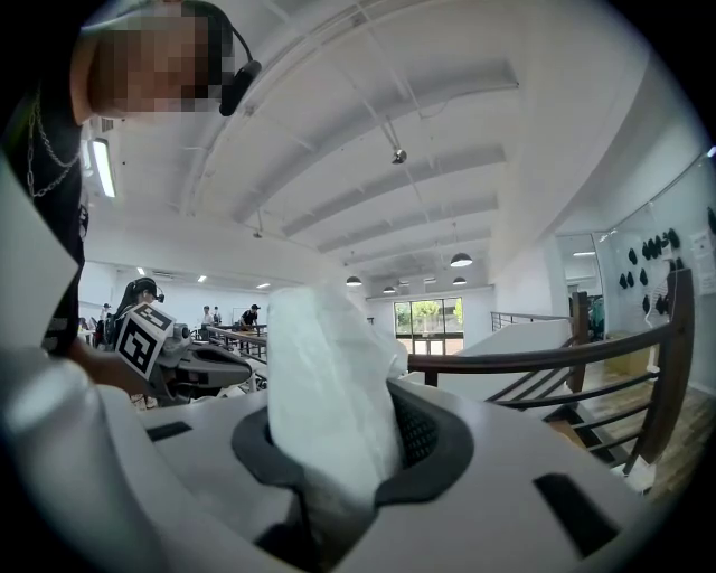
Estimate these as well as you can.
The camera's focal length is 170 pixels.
depth from camera for the spot at (x=483, y=243)
A rough figure will do. Tell me briefly.
Depth: 4.9m.
What's the depth of the spot at (x=410, y=238) in this frame? A rough figure will do. Answer in a sentence.
The camera is 5.2m from the spot at (x=410, y=238).
Please compare the spot at (x=379, y=308) and the spot at (x=313, y=236) and say which is nearer to the camera. Tell me briefly.
The spot at (x=313, y=236), by the look of it.
Range to the spot at (x=379, y=285)? A rough figure will do. Tell me briefly.
Maybe 7.1m.
Can you tell if the spot at (x=319, y=175) is closer to the camera than the spot at (x=252, y=243)? Answer yes or no.
yes
